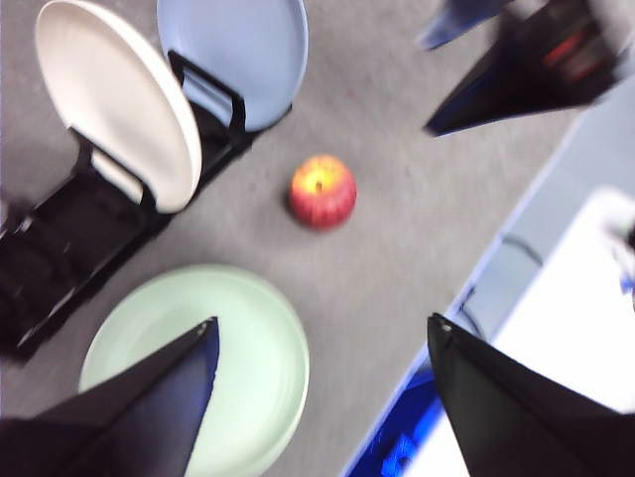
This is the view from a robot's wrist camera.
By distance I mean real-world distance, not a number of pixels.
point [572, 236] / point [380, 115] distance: 26.4cm
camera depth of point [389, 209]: 51.4cm
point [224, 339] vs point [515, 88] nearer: point [515, 88]
